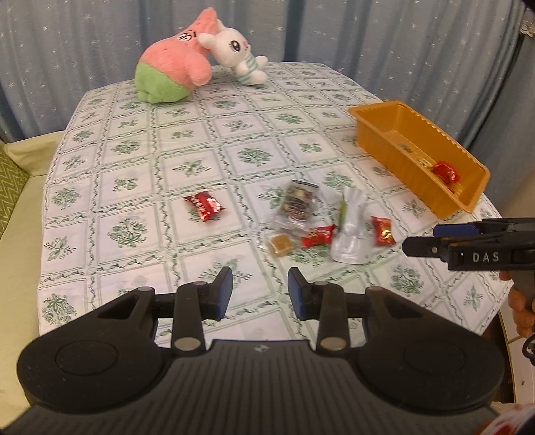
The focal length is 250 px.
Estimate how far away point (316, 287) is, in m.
0.101
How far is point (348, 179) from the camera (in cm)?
37.0
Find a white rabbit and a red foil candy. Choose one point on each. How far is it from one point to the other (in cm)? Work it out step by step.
White rabbit: pixel (229, 47), depth ≈ 44.8 cm
Red foil candy: pixel (207, 206), depth ≈ 29.4 cm
Gap across the image ≈ 34.4 cm
Depth gap = 44.8 − 29.4 = 15.4 cm
Total distance = √(gap across the image² + depth gap²) = √(34.4² + 15.4²) = 37.7 cm
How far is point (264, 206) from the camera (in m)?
0.321
